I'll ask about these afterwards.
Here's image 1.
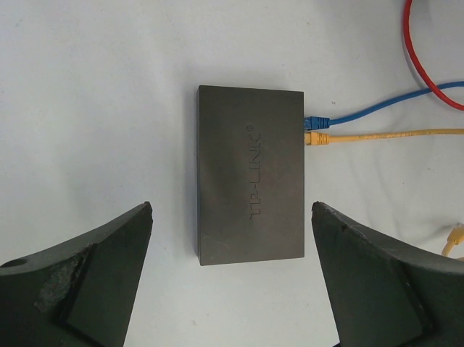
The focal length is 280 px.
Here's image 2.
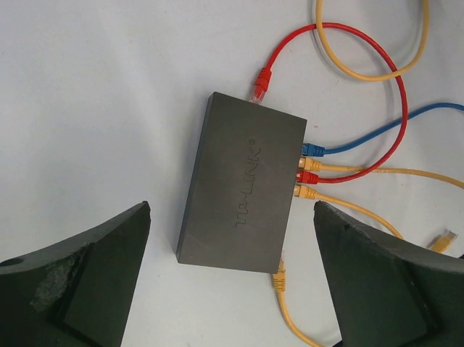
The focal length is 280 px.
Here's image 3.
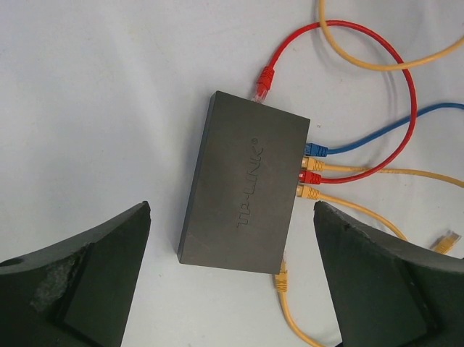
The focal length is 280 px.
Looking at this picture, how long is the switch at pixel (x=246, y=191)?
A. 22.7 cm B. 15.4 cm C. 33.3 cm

B. 15.4 cm

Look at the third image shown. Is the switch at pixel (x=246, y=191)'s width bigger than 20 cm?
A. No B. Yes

A. No

